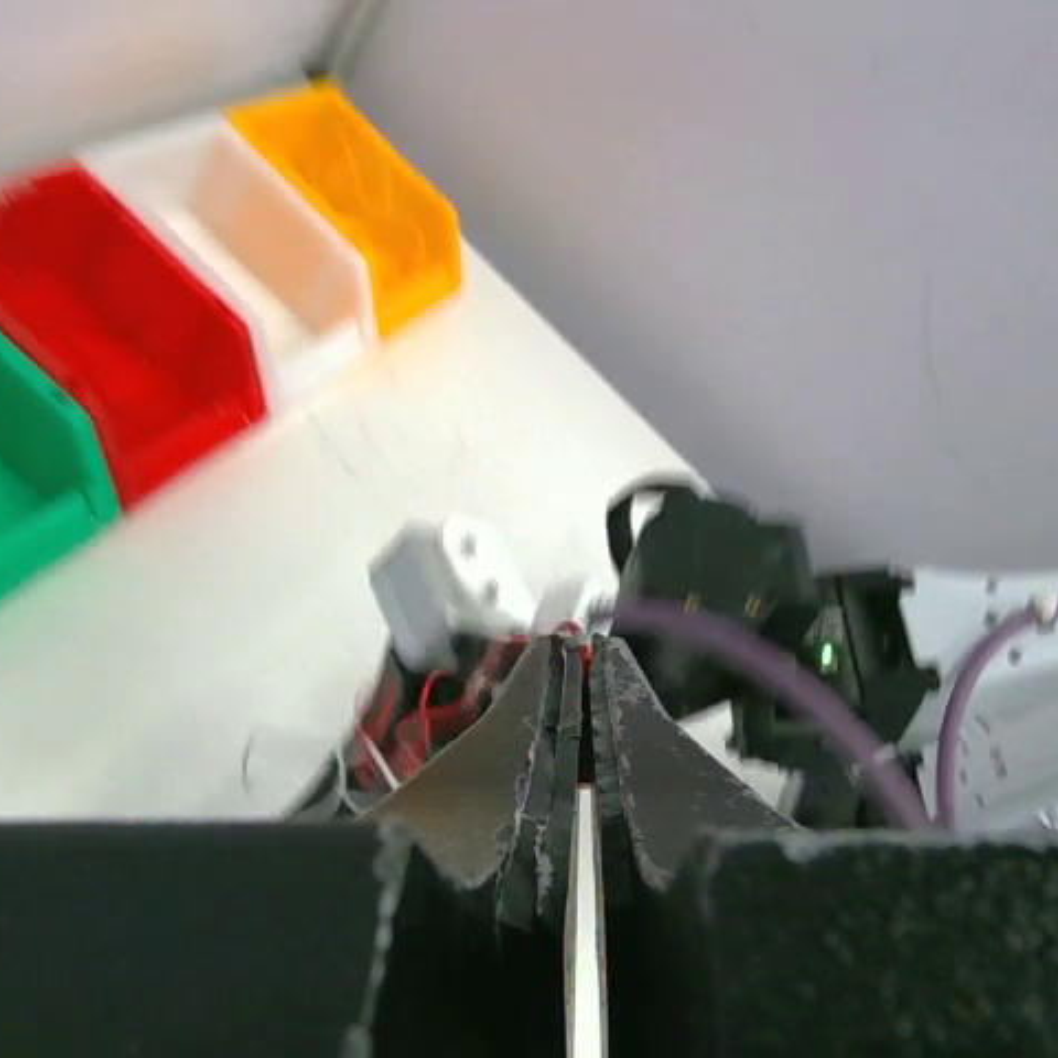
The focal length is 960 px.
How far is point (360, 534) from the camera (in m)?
0.634
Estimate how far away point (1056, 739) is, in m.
0.557
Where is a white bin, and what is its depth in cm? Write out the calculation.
Position in the image: (217, 203)
Edges: (158, 127), (343, 369)
Size in the image = √((343 - 158)² + (369 - 127)²) = 305 px
True size ≈ 19.4 cm
Depth = focal length × true size / size in the image = 960 × 19.4 / 305 = 61.1 cm
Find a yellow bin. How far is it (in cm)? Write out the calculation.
Position in the image: (300, 126)
Edges: (290, 93), (439, 300)
Size in the image = √((439 - 290)² + (300 - 93)²) = 255 px
True size ≈ 18.3 cm
Depth = focal length × true size / size in the image = 960 × 18.3 / 255 = 68.9 cm
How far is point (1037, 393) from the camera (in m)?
0.768
